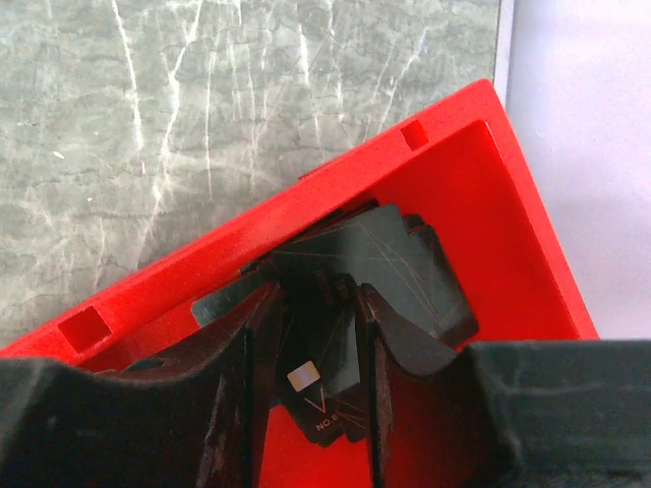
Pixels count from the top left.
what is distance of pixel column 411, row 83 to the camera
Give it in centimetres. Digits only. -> 20.3
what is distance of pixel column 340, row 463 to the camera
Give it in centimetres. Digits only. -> 17.8
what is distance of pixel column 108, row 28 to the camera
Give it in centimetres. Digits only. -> 14.8
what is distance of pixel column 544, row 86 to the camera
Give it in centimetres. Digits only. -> 24.7
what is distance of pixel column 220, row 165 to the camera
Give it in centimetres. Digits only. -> 16.3
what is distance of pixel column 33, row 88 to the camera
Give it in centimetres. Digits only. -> 13.8
